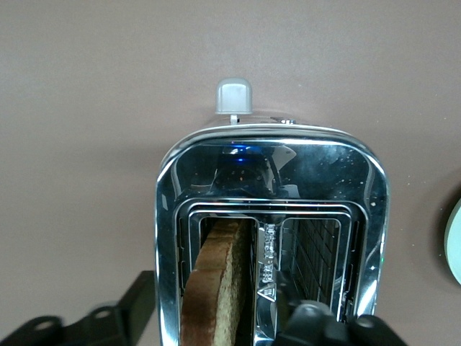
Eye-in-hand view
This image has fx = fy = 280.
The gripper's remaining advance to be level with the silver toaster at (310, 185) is 0.8 cm.
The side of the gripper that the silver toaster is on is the right.
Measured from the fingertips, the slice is 1.7 cm away.
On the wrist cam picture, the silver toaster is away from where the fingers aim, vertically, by 5.6 cm up.
